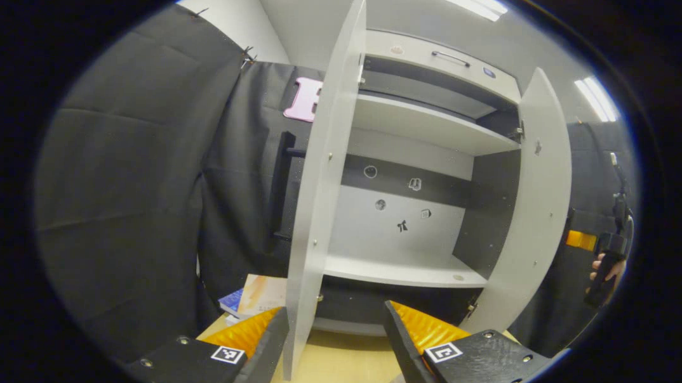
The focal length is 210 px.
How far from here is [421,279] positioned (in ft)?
1.475

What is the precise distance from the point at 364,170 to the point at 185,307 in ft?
3.752

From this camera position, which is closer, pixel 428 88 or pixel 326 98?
pixel 326 98

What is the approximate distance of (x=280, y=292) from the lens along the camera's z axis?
636 millimetres

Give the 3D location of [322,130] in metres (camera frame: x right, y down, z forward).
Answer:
(-0.016, -0.062, 0.171)

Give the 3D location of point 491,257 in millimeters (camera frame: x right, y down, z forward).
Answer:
(455, 210, 453)

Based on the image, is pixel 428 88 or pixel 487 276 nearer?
pixel 487 276

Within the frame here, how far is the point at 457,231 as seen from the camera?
2.267 feet

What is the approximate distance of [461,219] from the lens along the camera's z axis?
2.253ft

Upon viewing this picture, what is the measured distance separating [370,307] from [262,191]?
0.727m

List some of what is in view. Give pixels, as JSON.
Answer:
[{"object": "table", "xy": [335, 374]}]

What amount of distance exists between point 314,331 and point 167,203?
0.836m

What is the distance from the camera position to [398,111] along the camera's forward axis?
0.468 meters

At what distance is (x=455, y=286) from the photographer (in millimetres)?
428

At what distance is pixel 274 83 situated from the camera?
3.234ft

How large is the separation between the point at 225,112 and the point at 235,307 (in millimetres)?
1035

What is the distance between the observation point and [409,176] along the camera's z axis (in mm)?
689

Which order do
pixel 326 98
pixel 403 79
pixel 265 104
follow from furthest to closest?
pixel 265 104 > pixel 403 79 > pixel 326 98
